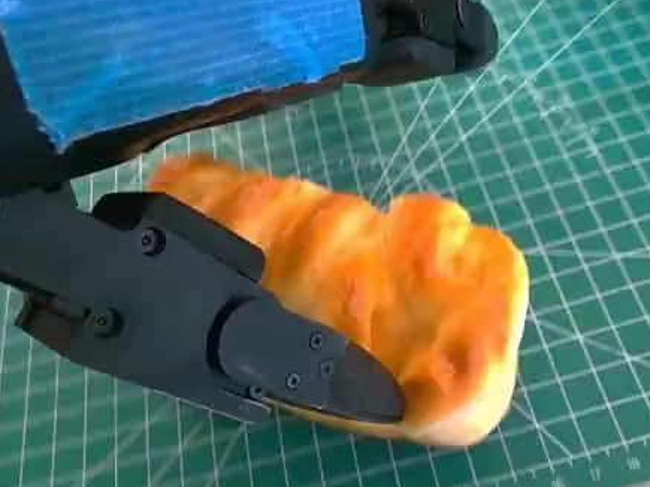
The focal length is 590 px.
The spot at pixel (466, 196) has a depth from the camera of 187 mm.
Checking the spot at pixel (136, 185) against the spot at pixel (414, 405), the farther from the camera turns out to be the spot at pixel (136, 185).
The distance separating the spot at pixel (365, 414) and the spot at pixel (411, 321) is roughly 27 mm.
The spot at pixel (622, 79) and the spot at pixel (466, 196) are 72 mm apart.
